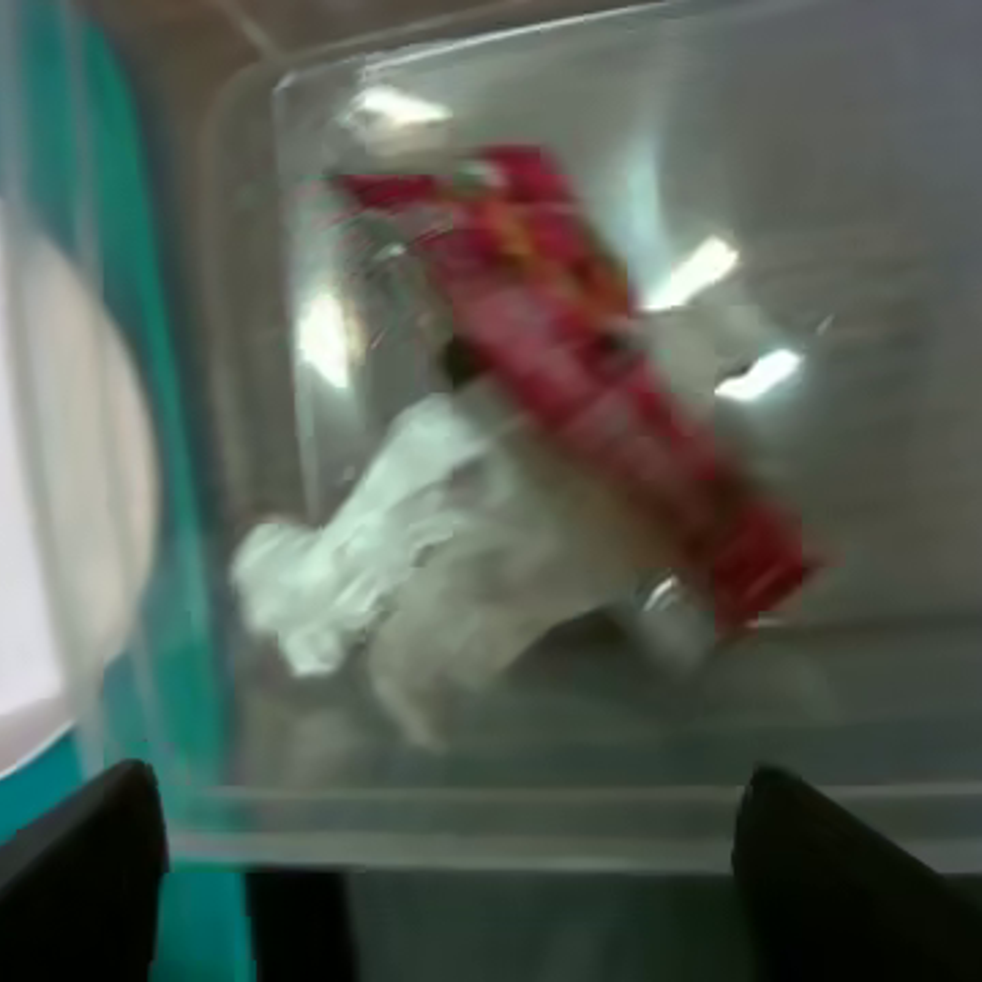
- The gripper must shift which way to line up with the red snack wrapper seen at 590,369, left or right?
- right
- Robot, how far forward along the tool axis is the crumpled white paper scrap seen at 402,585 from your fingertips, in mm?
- around 89 mm
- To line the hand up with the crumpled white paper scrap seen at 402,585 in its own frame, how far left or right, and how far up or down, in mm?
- left by 9 mm / down by 25 mm
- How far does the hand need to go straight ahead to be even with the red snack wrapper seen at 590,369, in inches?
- around 3.6 in
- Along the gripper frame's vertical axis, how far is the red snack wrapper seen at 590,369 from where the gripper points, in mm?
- up by 22 mm
